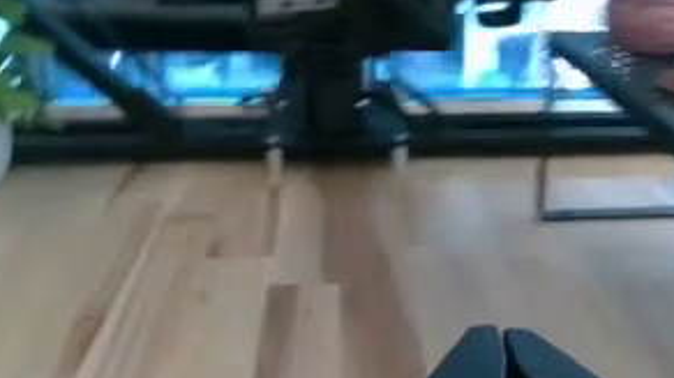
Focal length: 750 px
closer: the surface at 497,24 or the surface at 312,316 = surface at 312,316
camera proximity the surface at 5,84 vs the surface at 282,148 = surface at 5,84
the surface at 626,164 camera distance (centimetres) = 65
the surface at 368,123 camera depth (centimetres) = 67
distance from camera to the surface at 24,79 (centimetres) = 62
distance from the surface at 24,79 to the surface at 312,316 (centimetres) = 33
d(the surface at 497,24, the surface at 368,123) (centimetres) = 20
